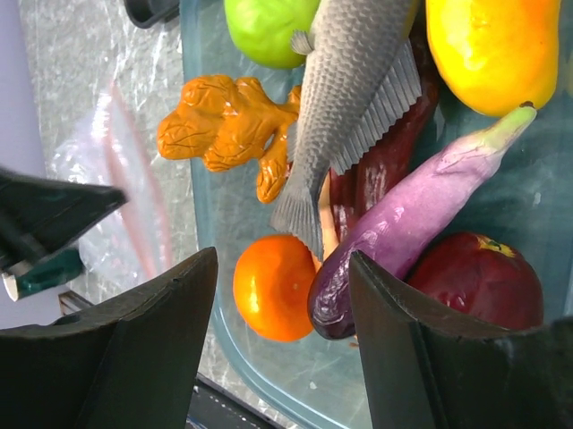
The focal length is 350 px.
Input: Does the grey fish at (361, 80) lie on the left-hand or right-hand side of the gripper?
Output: right
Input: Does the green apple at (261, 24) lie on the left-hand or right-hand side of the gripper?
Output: left
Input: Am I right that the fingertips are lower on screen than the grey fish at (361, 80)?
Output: yes
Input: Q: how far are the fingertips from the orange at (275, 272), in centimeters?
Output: 12 centimeters
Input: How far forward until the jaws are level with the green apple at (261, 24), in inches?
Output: 6 inches
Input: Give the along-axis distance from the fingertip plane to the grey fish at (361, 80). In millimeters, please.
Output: 99 millimeters
